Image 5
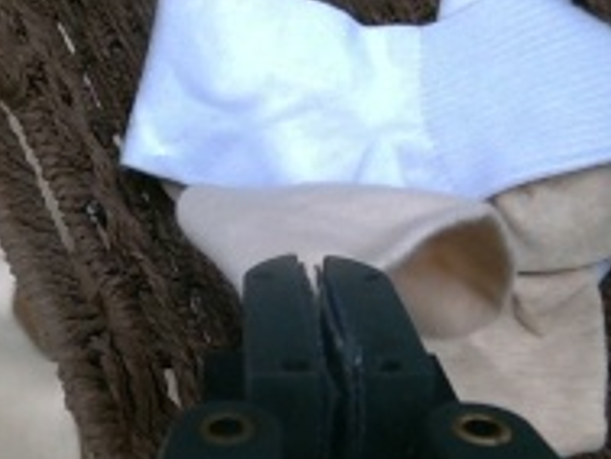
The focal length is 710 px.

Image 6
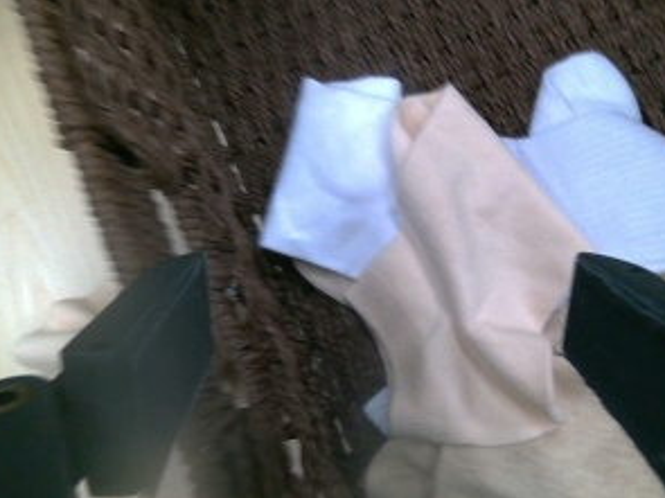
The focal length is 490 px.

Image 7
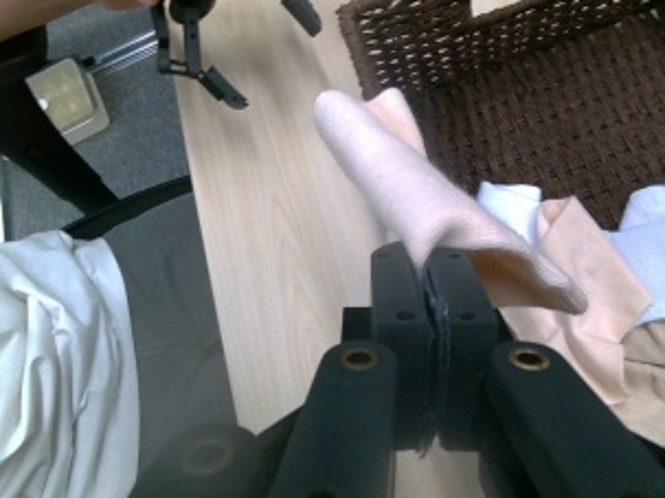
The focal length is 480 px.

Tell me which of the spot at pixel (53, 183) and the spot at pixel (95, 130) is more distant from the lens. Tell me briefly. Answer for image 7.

The spot at pixel (95, 130) is further away.

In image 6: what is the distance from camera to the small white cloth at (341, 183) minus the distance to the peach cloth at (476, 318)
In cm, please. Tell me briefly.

Close to 3 centimetres.

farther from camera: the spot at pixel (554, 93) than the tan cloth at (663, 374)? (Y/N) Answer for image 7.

Y.

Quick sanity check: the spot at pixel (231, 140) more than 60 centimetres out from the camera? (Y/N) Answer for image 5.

N.

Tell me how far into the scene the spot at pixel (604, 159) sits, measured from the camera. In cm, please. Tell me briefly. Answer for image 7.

35 centimetres, roughly.

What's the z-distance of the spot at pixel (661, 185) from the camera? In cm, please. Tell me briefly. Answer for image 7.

I'd estimate 32 centimetres.

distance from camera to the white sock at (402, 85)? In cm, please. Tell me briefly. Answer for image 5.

Around 25 centimetres.

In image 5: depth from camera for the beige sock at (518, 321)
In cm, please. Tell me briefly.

24 centimetres, roughly.

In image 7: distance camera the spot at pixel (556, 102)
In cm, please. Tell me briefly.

37 centimetres.

